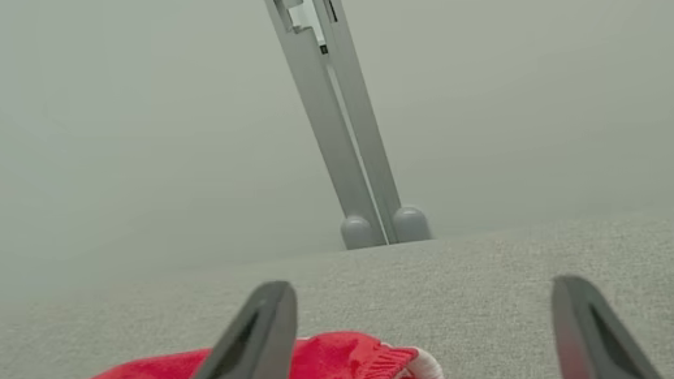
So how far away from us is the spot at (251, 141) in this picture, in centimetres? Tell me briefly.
From the viewpoint of this photo, the spot at (251, 141) is 79.5 centimetres away.
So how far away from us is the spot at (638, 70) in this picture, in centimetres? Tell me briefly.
From the viewpoint of this photo, the spot at (638, 70) is 64.0 centimetres away.
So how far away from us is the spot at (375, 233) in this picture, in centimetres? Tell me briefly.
From the viewpoint of this photo, the spot at (375, 233) is 81.1 centimetres away.
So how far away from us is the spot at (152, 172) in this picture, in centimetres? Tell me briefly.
From the viewpoint of this photo, the spot at (152, 172) is 84.9 centimetres away.
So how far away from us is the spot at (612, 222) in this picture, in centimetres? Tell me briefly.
From the viewpoint of this photo, the spot at (612, 222) is 38.2 centimetres away.
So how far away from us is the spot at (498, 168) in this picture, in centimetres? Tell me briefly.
From the viewpoint of this photo, the spot at (498, 168) is 72.8 centimetres away.
